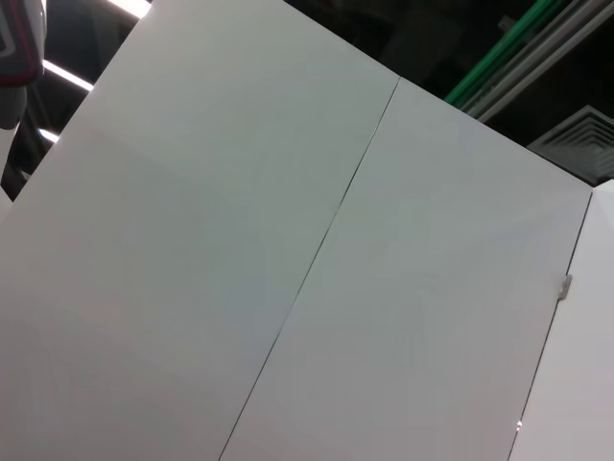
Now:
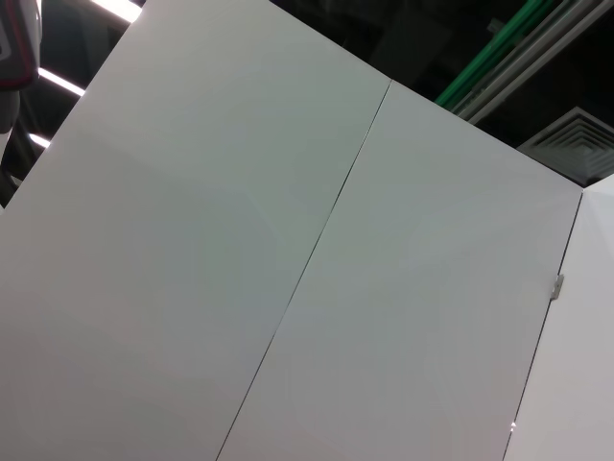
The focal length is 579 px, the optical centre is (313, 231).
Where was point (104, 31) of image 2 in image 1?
[114, 27]
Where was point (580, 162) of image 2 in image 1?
[591, 161]
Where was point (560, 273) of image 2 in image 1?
[568, 273]
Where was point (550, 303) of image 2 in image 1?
[557, 303]
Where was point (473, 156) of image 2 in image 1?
[481, 155]
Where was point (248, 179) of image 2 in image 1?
[255, 176]
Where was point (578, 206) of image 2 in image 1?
[587, 206]
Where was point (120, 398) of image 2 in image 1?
[125, 393]
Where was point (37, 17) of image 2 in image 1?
[42, 14]
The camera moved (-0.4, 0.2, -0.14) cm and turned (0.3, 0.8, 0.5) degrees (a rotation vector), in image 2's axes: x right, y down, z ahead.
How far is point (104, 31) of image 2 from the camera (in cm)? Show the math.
In image 1: (114, 27)
Lens distortion: small
Corrected for the turn = (114, 27) rotated by (-0.3, -0.8, -0.5) degrees = (104, 31)
Disparity in x = 104 − 104 = 0 px, too small to triangulate
Depth ≈ 310.2 cm
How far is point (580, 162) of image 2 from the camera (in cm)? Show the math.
In image 1: (591, 161)
Lens distortion: small
Corrected for the turn = (591, 161) rotated by (-0.3, -0.8, -0.5) degrees = (580, 162)
Disparity in x = 580 − 580 = 0 px, too small to triangulate
Depth ≈ 329.1 cm
